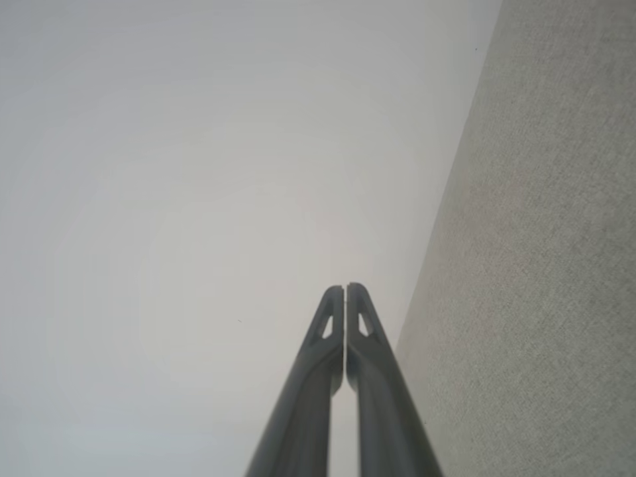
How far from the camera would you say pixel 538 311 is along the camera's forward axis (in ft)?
0.647

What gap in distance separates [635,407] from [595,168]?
0.117m

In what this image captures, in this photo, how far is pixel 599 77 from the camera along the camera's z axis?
160mm

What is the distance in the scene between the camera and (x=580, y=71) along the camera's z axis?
0.575 ft

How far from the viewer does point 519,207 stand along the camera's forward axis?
22.6cm

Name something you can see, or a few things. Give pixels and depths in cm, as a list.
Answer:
- tabletop (612, 265): 14.6 cm

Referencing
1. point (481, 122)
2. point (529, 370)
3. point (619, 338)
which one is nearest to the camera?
point (619, 338)

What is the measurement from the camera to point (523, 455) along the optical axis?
7.93 inches

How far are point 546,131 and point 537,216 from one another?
0.185ft

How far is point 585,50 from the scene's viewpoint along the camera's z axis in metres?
0.172

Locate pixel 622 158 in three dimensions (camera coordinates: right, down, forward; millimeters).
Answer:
(147, -39, 143)

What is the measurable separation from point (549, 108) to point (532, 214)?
70 mm

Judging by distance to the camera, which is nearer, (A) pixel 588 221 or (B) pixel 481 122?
(A) pixel 588 221

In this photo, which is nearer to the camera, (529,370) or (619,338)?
(619,338)

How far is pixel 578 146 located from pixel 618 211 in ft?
0.156

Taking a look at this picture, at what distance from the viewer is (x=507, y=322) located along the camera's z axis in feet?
0.754

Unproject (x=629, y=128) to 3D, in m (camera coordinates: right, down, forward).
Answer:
(0.148, -0.052, 0.140)

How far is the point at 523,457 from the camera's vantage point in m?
0.200
